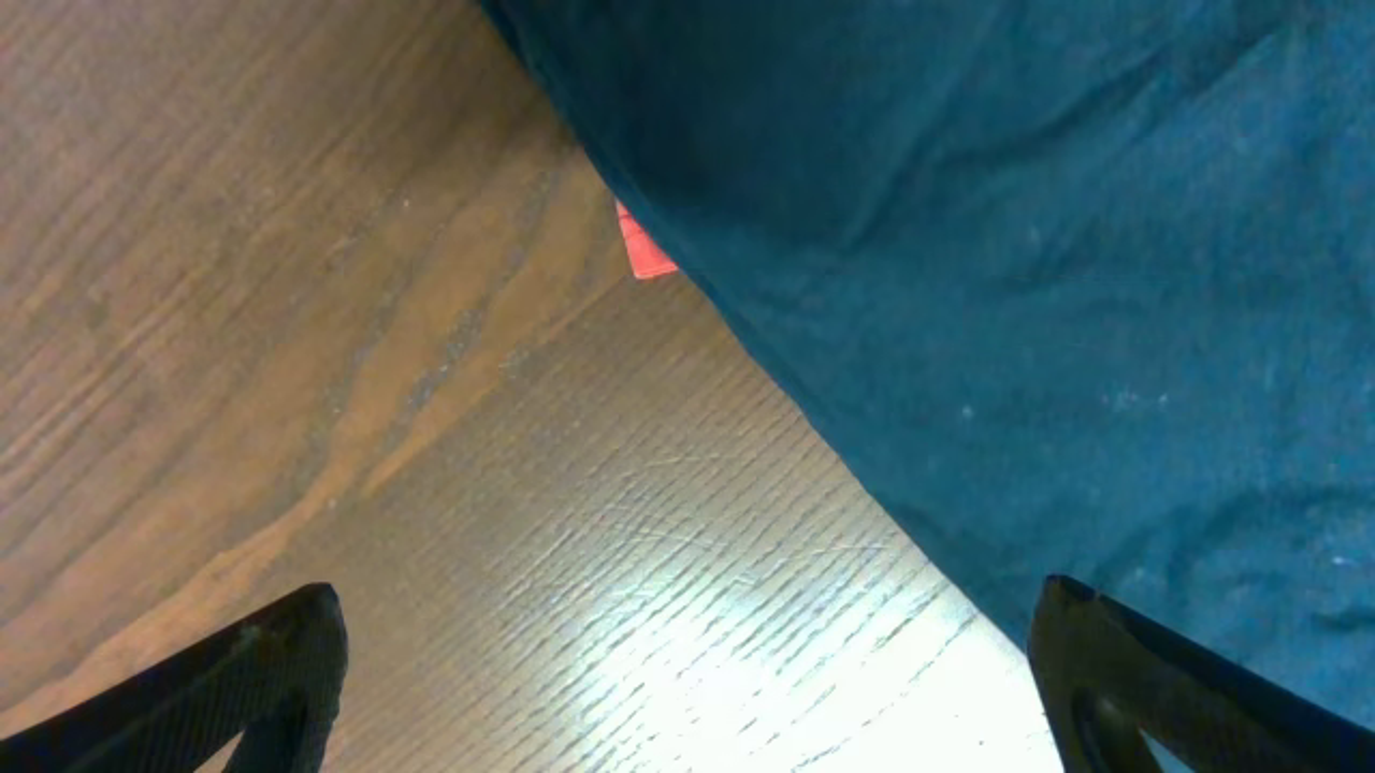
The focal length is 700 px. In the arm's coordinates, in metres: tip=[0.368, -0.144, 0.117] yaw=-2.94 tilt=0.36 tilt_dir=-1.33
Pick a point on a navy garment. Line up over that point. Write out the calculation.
Navy garment: at (1010, 205)
Where the gripper would land: (689, 466)
Offset right in the picture ≈ 0.093 m
Offset up in the picture ≈ 0.079 m
Picture right, in the arm's axes = (cos(yaw), sin(yaw)) = (cos(-2.94), sin(-2.94)) = (-0.980, -0.200)
Picture up, in the arm's axes = (-sin(yaw), cos(yaw)) = (0.200, -0.980)
Move = offset right * picture right + offset up * picture up = 0.093 * (-0.980, -0.200) + 0.079 * (0.200, -0.980) = (-0.075, -0.096) m
New position = tip + move = (0.368, -0.144) + (-0.075, -0.096) = (0.293, -0.240) m
Length of the move = sqrt((-0.075)^2 + (-0.096)^2) = 0.122 m
Already lined up (within 0.02 m)? 0.122 >= 0.02, so no
